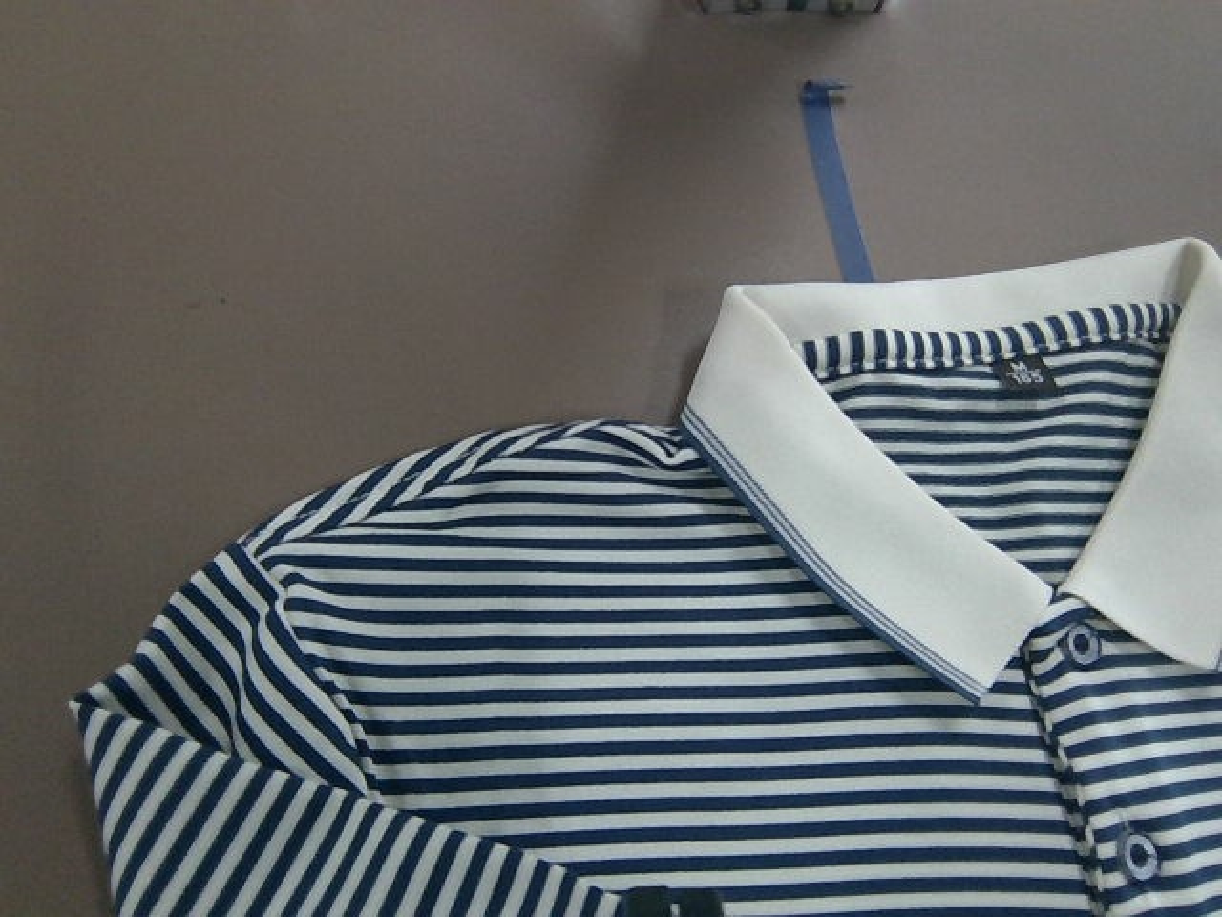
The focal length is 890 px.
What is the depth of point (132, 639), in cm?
20.1
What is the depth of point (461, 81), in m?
0.270
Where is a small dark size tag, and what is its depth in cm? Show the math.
Location: (1024, 373)
Opposite edges: (995, 374), (1051, 374)
Apparent span = 1051 - 995 = 56 px
True span ≈ 1.6 cm
Distance from the camera = focal length × true span / apparent span = 890 × 1.6 / 56 = 25.4 cm
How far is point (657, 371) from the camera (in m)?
0.247
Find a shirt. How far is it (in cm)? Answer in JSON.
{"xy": [854, 640], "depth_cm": 22.3}
